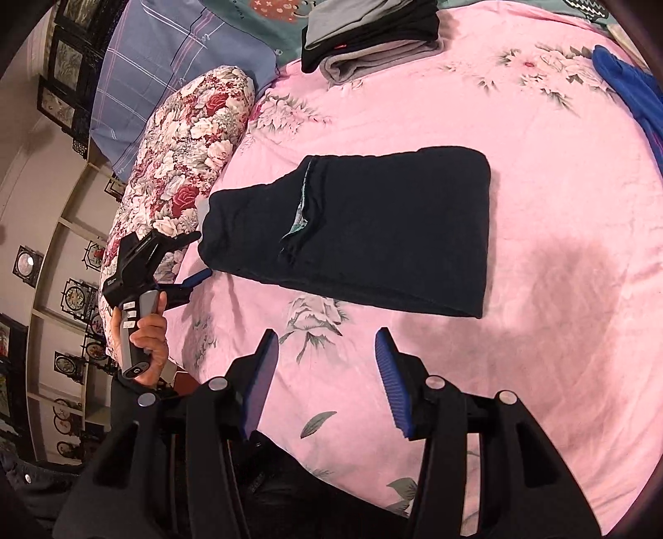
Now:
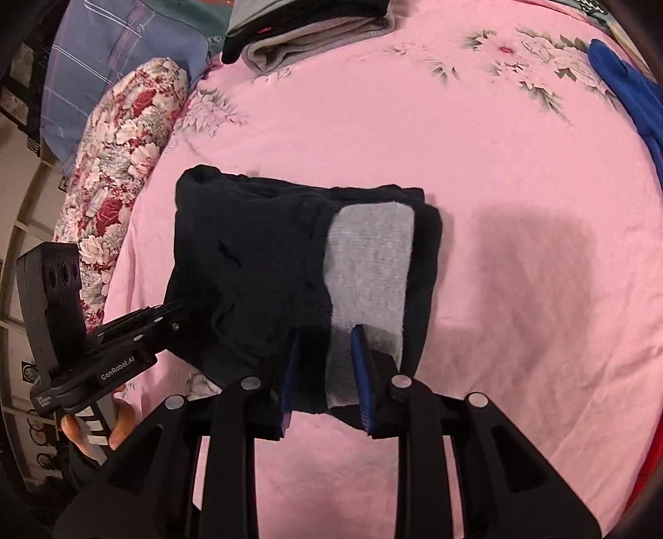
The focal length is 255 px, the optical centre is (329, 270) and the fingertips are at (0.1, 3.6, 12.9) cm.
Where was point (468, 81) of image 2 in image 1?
[504, 91]
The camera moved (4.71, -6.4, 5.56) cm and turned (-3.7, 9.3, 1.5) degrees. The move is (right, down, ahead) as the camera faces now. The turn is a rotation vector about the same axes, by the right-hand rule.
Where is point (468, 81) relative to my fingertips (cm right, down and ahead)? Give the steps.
In image 1: (504, 91)
Lens distortion: too large to triangulate
Estimated depth ≈ 16.5 cm
Right of the camera ≈ 13.4 cm
Down from the camera ≈ -18.0 cm
From the fingertips = (right, down, depth) − fingertips = (13.4, -18.0, 16.5) − (0.1, 3.6, 12.9) = (13.3, -21.6, 3.6) cm
Between the fingers? no
